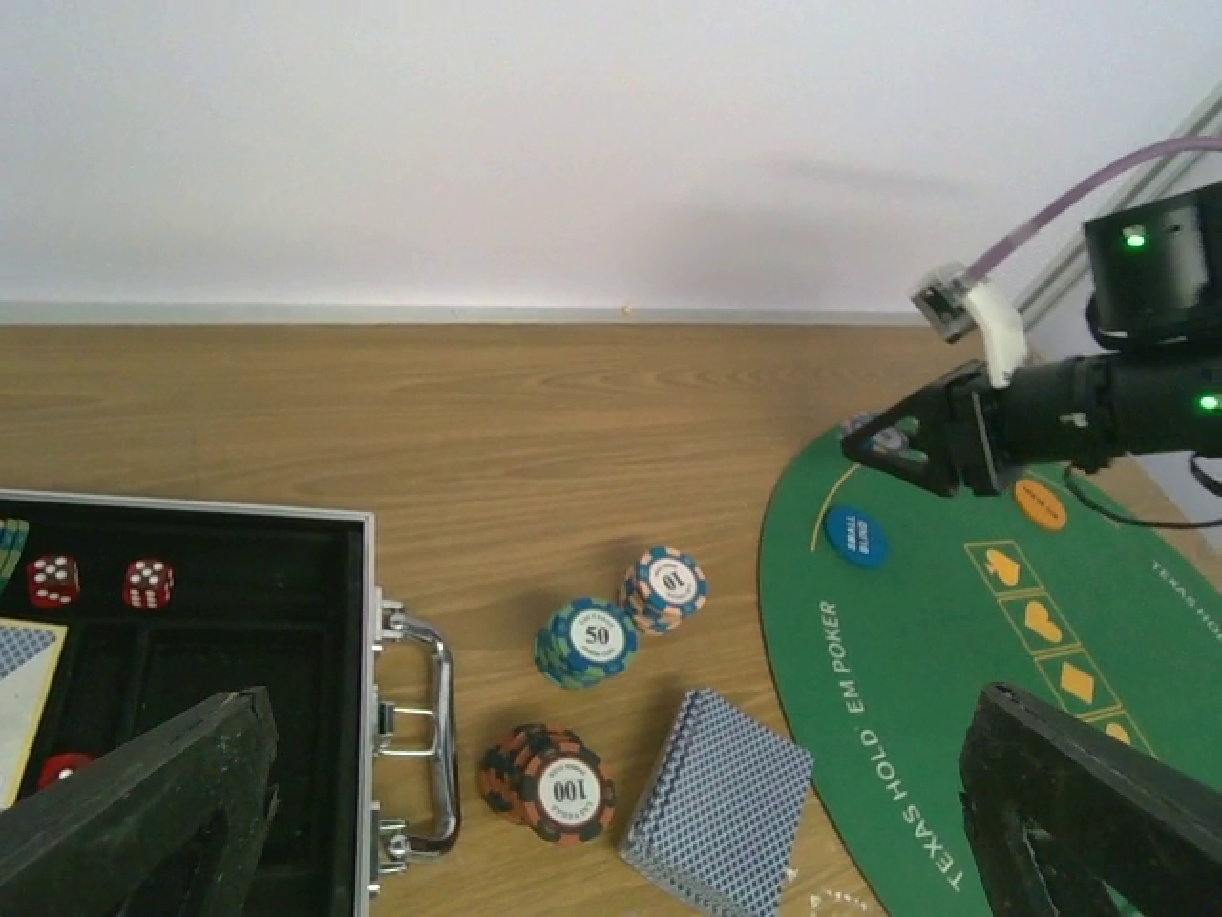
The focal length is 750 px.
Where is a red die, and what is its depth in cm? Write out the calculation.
Location: (52, 577)
Edges: (53, 556), (53, 606)
Size in the image = 606 − 556 = 50 px
Actual size ≈ 2.0 cm
Depth = focal length × actual size ÷ size in the image = 750 × 2.0 ÷ 50 = 30.0 cm
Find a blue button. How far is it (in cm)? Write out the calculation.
Location: (860, 539)
Edges: (828, 515), (884, 558)
Size in the image = √((884 − 828)² + (558 − 515)²) = 71 px
Actual size ≈ 4.8 cm
Depth = focal length × actual size ÷ size in the image = 750 × 4.8 ÷ 71 = 50.7 cm
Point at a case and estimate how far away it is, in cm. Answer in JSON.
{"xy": [277, 606], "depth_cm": 34.4}
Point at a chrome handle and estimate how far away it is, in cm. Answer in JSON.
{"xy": [413, 849], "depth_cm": 29.1}
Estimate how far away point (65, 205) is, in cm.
39.6
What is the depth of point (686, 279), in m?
0.625
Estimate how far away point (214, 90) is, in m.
0.380
